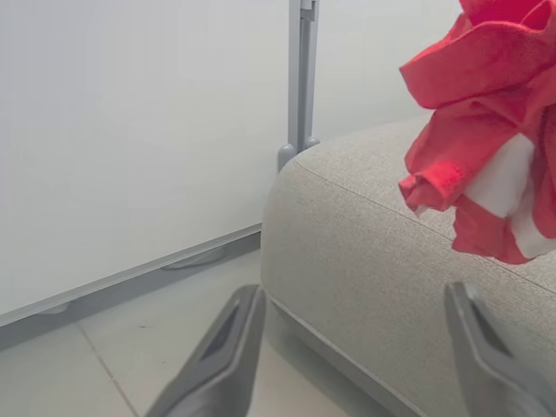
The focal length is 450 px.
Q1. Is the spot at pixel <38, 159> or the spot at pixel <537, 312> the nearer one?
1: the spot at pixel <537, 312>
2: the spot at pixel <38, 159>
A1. 1

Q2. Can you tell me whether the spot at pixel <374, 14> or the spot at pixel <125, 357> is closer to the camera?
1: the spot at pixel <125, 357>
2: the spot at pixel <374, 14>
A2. 1

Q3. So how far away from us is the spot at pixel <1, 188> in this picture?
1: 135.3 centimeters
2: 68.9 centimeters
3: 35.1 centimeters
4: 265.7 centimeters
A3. 2

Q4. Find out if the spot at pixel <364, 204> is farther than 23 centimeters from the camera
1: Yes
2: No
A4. 1

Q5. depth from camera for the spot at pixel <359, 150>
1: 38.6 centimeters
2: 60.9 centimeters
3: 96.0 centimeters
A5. 2

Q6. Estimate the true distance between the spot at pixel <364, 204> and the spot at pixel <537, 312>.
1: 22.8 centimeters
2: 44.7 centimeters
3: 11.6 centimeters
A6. 1

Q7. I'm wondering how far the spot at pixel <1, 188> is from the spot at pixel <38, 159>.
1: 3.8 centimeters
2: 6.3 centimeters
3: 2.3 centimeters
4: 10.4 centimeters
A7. 2

